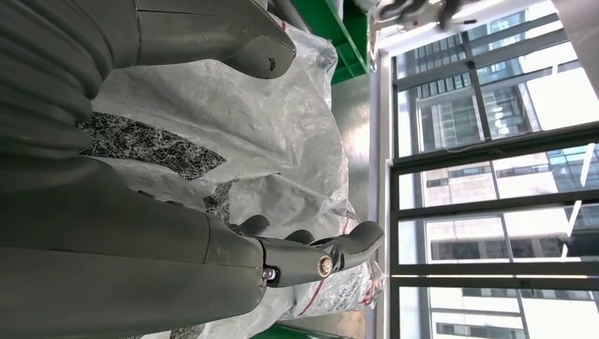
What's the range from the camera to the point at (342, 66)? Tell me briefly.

That's 59.2 centimeters.

